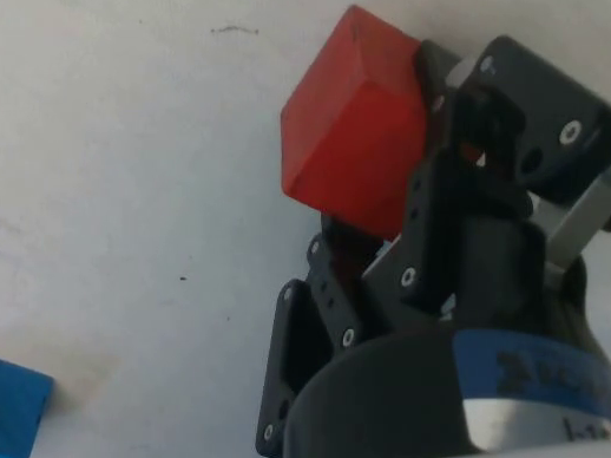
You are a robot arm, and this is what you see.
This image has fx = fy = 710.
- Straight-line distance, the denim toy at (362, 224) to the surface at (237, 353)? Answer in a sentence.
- I don't see the denim toy anywhere in the frame.
- Give a pixel on a red cube, and its distance along the optical axis in millimetres.
- (349, 128), 213 millimeters
